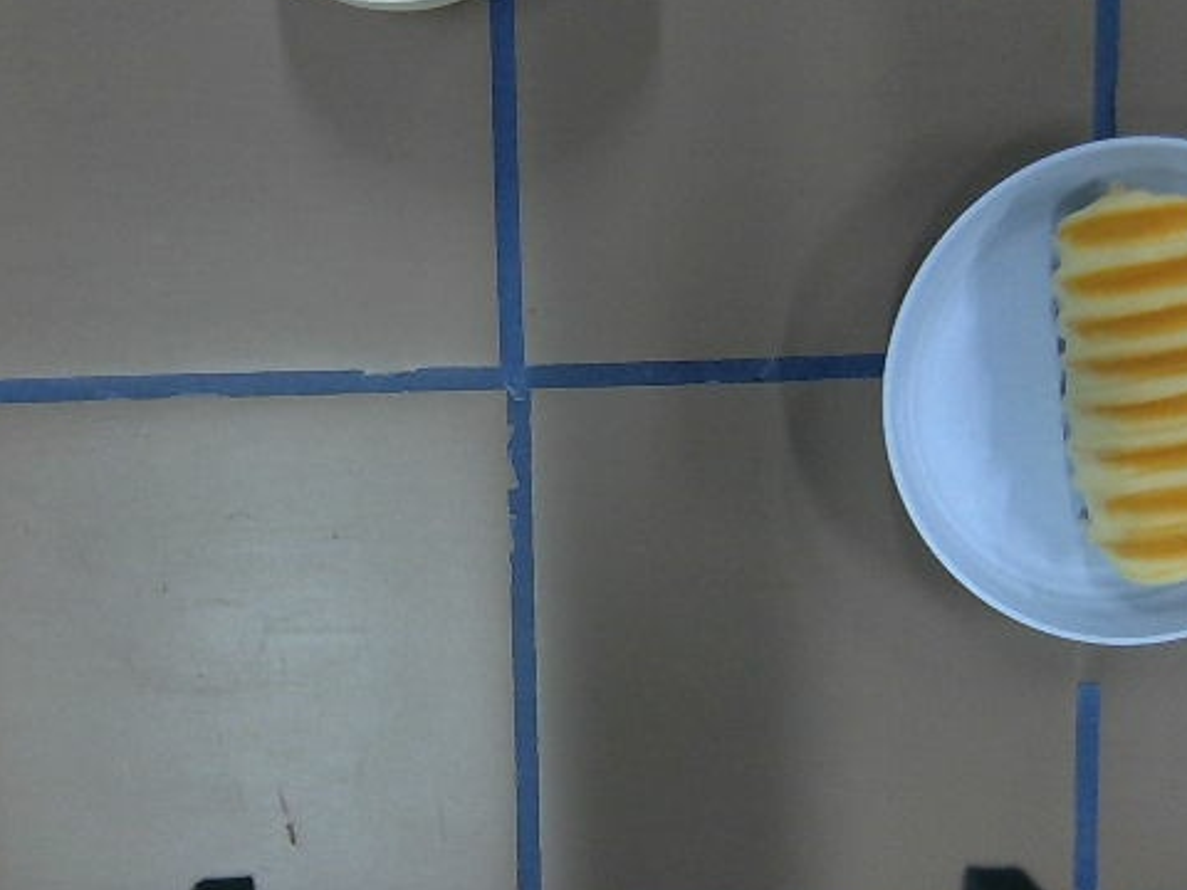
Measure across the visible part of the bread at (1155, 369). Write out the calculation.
Real span ≈ 15.3 cm
Opposite edges: (1137, 191), (1177, 583)
Span in the image = √((1177 - 1137)² + (583 - 191)²) = 394 px
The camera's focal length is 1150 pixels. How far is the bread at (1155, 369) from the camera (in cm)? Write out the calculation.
Distance from the camera = focal length × real span / span in the image = 1150 × 15.3 / 394 = 44.7 cm
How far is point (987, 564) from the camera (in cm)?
47.4
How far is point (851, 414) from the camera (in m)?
0.48
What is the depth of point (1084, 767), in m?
0.49
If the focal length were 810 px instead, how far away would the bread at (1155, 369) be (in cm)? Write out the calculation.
Distance from the camera = focal length × real span / span in the image = 810 × 15.3 / 394 = 31.5 cm
